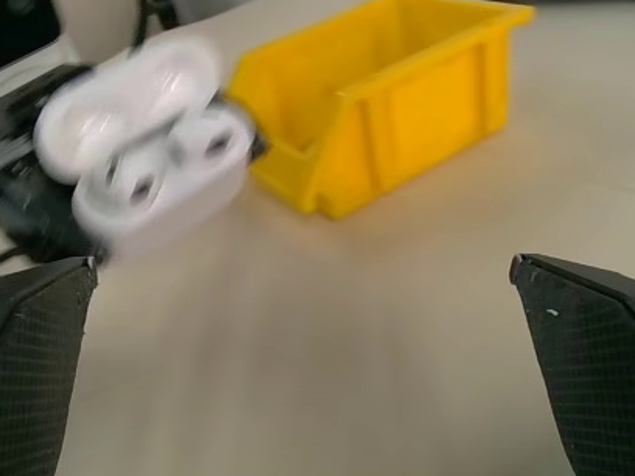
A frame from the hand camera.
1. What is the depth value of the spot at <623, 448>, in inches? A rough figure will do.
The spot at <623, 448> sits about 3 in away.
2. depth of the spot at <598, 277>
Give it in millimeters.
I'd estimate 86 mm.
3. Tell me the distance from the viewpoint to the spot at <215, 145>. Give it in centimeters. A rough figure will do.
I'd say 17 cm.
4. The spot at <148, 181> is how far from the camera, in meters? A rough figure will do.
It's 0.16 m away.
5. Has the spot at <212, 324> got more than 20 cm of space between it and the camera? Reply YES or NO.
YES
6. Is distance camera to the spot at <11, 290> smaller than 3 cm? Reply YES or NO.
NO
